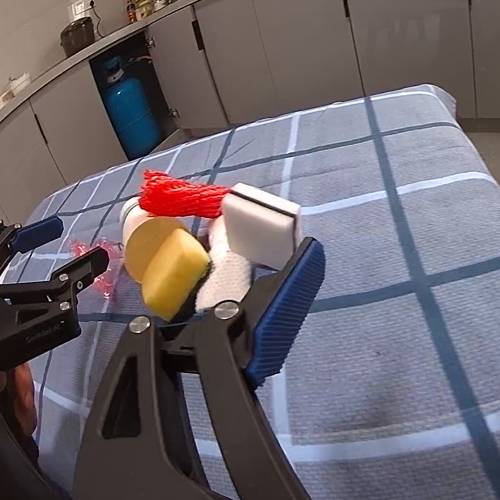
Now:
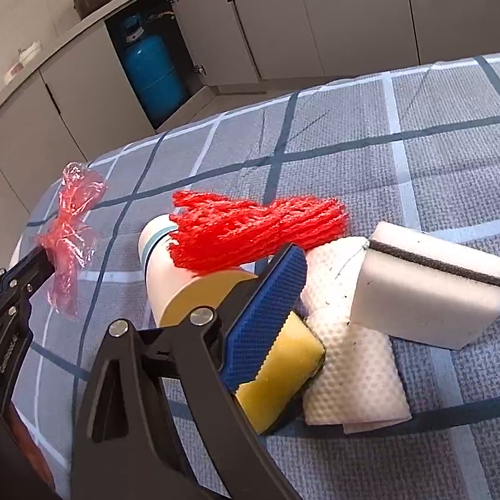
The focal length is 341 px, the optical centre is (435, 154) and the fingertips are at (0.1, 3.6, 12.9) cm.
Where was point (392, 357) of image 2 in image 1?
[249, 272]
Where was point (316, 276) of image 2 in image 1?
[218, 228]
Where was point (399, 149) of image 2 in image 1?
[289, 162]
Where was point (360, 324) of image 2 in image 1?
[233, 251]
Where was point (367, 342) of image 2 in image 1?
[235, 261]
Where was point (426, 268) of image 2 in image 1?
[254, 204]
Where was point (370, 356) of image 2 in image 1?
[236, 270]
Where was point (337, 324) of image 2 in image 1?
[222, 252]
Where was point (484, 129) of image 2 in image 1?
[348, 147]
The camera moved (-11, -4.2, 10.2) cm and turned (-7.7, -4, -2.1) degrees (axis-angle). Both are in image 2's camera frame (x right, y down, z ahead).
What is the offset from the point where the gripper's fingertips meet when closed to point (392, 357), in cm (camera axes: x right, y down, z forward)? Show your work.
Match in image 1: (249, 272)
Lens distortion: large, but it mostly cancels out here
With the camera's turn undone = (249, 272) rotated by (7.7, 4, 2.1) degrees = (281, 214)
Shift in y = 214 - 357 = -143 px
Pixels from centre = 214 - 154 = 60 px
Depth = (focal length × move down - pixels from centre × move ahead) / shift = (341 × (-4.2) - 60 × 10.2) / (-143) = (-1432.2 - 612) / (-143) = -2044.2 / (-143) = 14.3 cm
Right of the camera ≈ -2.1 cm
Down from the camera ≈ 9.9 cm
From the fingertips = (right, down, depth) - fingertips = (-2.1, 9.9, 14.3) - (0.1, 3.6, 12.9) = (-2.2, 6.3, 1.4) cm
Would closing now pinch that exact spot? no
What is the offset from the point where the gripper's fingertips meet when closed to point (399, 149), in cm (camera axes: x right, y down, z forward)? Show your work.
Match in image 1: (289, 162)
Lens distortion: too large to triangulate
Depth ≈ 26.7 cm
Right of the camera = (x - centre x) × depth / focal length = (399 - 435) × 26.7 / 341 = -2.8 cm
Down from the camera = (y - centre y) × depth / focal length = (149 - 154) × 26.7 / 341 = -0.4 cm
From the fingertips = (right, down, depth) - fingertips = (-2.8, -0.4, 26.7) - (0.1, 3.6, 12.9) = (-2.9, -4.0, 13.8) cm
Would closing now pinch that exact spot? no
